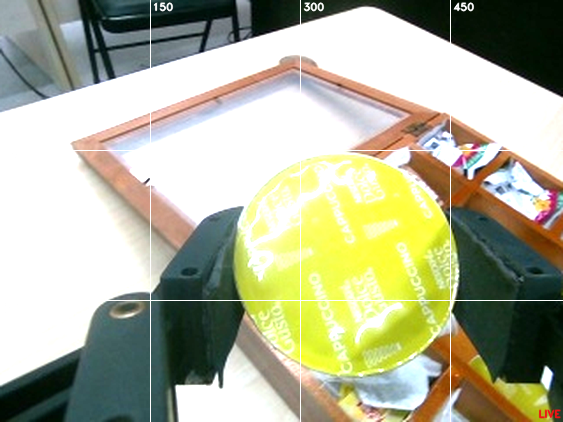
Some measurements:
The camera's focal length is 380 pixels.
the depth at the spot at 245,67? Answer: 0.459 meters, roughly.
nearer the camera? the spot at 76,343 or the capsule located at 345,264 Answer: The capsule located at 345,264 is in front.
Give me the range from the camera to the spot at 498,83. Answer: It's 0.493 meters away.
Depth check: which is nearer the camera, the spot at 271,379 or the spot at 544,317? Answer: The spot at 544,317 is the nearer one.
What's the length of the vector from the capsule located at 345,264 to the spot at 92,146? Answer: Best guess: 0.295 meters.
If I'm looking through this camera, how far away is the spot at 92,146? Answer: Somewhere near 0.320 meters.
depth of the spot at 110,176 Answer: Its depth is about 0.288 meters.
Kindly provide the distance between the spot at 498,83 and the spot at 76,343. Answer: Somewhere around 0.549 meters.
